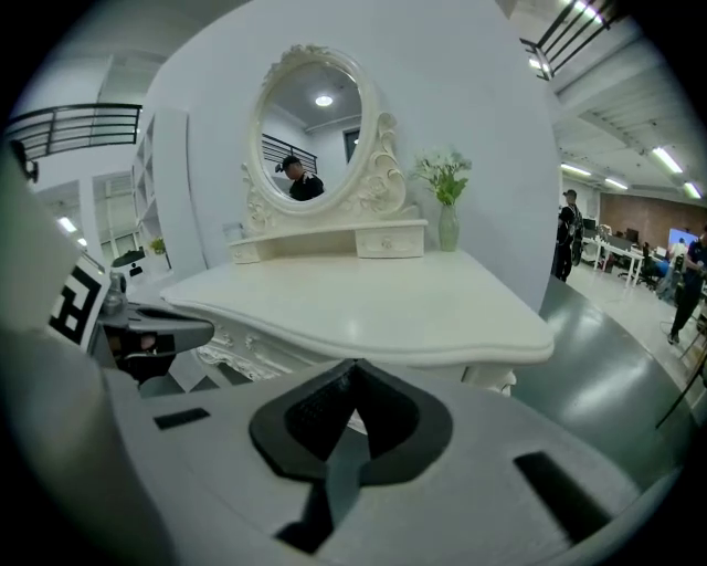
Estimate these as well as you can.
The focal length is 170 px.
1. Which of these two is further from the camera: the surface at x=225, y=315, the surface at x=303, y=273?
The surface at x=303, y=273.
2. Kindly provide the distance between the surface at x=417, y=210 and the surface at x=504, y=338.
0.430m.
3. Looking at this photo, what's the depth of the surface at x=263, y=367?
0.287m.
